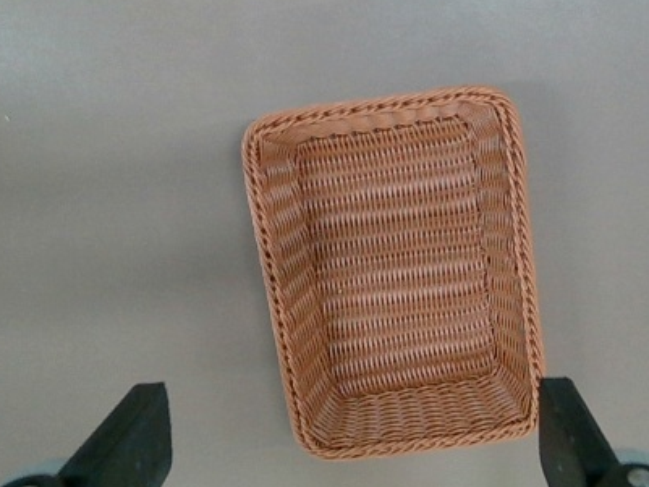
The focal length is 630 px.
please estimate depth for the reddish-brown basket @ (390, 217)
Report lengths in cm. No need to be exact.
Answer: I'd say 62cm.
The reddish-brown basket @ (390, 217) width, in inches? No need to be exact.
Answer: My estimate is 9in.
